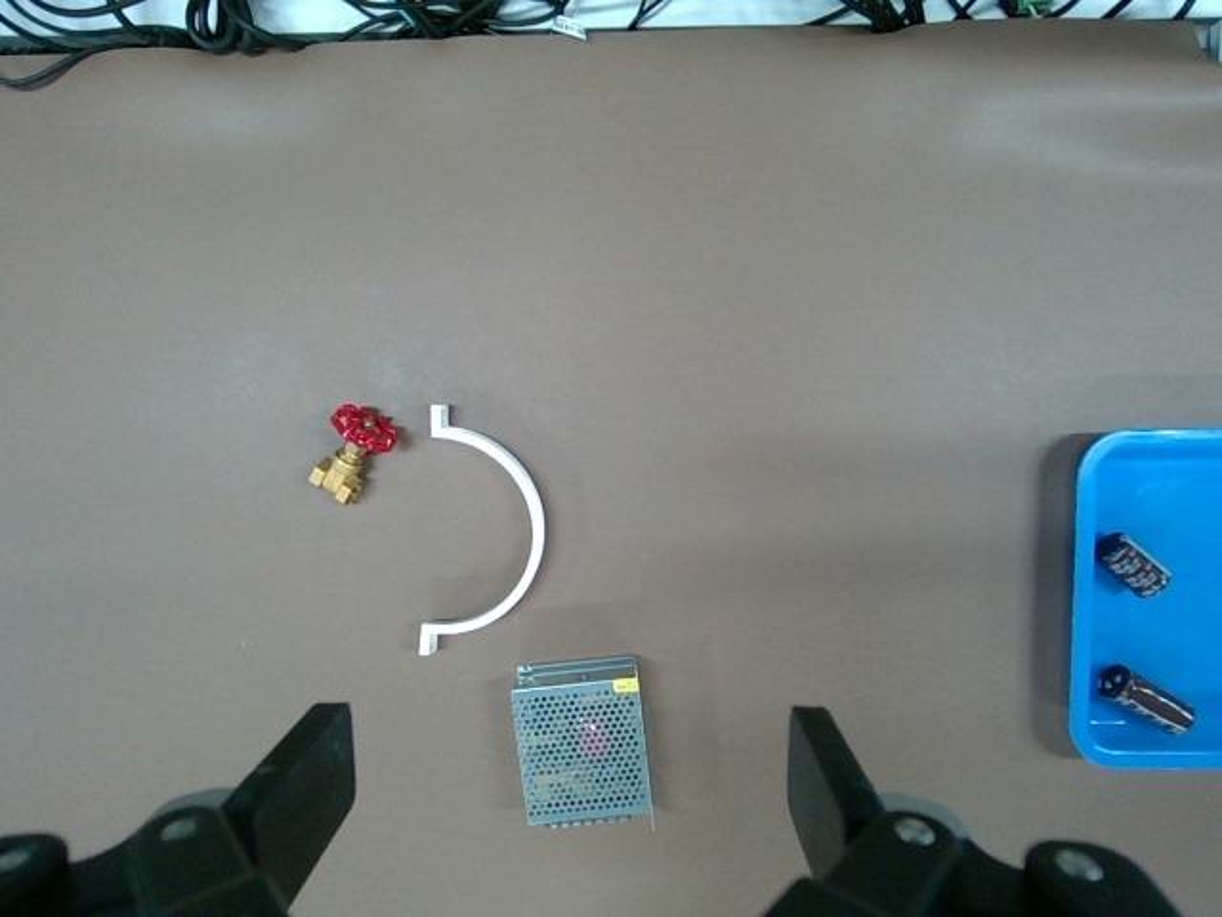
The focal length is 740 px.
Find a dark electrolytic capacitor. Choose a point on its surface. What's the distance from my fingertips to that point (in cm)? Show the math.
Where the fingertips would meet: at (570, 746), depth ≈ 16.4 cm
Dark electrolytic capacitor: at (1117, 553), depth ≈ 56.5 cm
Ahead = object depth - fingertip depth = 56.5 - 16.4 = 40.1 cm
Right of the fingertips ≈ 39.6 cm
Down from the fingertips ≈ 0.4 cm
Straight-line distance = √(ahead² + right² + down²) = √(40.1² + 39.6² + 0.4²) = 56.4 cm
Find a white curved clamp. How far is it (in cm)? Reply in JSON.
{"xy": [440, 629], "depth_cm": 58.0}
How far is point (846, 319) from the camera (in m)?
0.585
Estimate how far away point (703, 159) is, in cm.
57.9
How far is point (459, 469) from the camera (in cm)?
59.5
